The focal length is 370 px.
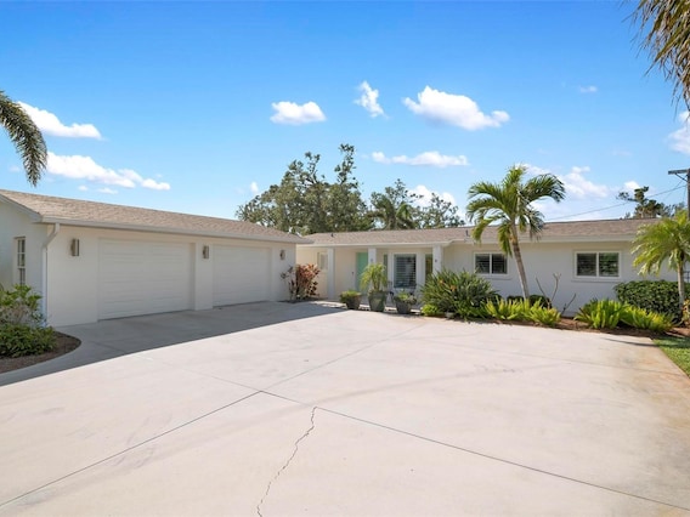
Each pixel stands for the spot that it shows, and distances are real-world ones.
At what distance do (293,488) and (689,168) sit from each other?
2694 cm

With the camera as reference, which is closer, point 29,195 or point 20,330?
point 20,330

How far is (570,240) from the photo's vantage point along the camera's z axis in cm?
1321

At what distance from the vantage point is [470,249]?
52.0ft

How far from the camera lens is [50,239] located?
9.15 meters

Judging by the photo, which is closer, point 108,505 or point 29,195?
point 108,505

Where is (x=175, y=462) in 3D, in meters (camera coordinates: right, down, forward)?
(-1.50, 1.81, 3.25)

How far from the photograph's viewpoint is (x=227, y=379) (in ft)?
18.4

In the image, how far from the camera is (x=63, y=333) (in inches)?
342

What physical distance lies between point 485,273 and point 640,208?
32.5m

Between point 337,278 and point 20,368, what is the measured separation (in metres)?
14.0

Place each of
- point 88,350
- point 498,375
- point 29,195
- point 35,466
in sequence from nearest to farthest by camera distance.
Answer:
1. point 35,466
2. point 498,375
3. point 88,350
4. point 29,195

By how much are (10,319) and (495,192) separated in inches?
502

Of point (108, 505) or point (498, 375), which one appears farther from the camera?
point (498, 375)

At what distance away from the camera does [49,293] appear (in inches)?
363

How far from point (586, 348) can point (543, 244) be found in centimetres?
720

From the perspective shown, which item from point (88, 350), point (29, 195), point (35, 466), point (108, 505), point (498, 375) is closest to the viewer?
point (108, 505)

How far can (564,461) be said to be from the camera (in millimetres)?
3343

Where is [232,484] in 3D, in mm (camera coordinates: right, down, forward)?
(-891, 1800, 2921)

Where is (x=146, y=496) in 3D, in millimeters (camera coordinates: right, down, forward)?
(-1494, 1797, 2773)

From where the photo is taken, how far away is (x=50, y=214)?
898 cm

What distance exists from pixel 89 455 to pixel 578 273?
50.5 feet

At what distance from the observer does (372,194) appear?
110 ft
